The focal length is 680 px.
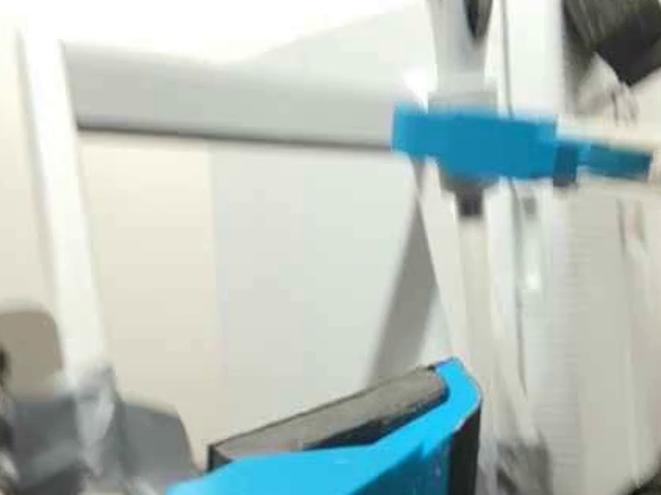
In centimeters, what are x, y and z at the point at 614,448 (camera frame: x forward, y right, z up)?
(54.5, 23.5, -16.7)

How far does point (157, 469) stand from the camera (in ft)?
1.032

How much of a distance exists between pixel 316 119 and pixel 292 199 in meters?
0.198

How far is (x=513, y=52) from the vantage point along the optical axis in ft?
1.709

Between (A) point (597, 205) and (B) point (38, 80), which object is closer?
(B) point (38, 80)

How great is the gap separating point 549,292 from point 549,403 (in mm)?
83

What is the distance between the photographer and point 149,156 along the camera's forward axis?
33.47 inches

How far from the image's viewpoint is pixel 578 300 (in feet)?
1.662

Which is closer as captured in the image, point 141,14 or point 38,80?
point 38,80

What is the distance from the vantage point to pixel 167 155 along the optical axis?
0.861 meters

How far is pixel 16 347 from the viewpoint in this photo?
0.325 meters

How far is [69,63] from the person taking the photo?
390 mm

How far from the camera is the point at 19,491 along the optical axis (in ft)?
1.017

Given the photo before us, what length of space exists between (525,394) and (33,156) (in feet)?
1.198

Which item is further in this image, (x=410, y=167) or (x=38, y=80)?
(x=410, y=167)

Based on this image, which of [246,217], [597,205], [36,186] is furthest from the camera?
[246,217]

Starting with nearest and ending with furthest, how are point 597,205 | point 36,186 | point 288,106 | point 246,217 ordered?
point 36,186
point 288,106
point 597,205
point 246,217

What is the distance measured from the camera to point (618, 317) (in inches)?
22.18

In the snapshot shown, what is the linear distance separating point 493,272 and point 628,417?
7.59 inches

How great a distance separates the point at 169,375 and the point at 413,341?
389mm

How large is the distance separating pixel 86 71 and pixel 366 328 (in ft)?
1.024

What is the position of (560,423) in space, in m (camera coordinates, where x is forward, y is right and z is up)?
(0.493, 0.171, -0.132)

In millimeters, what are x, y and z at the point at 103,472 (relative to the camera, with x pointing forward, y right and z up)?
(315, -103, -103)
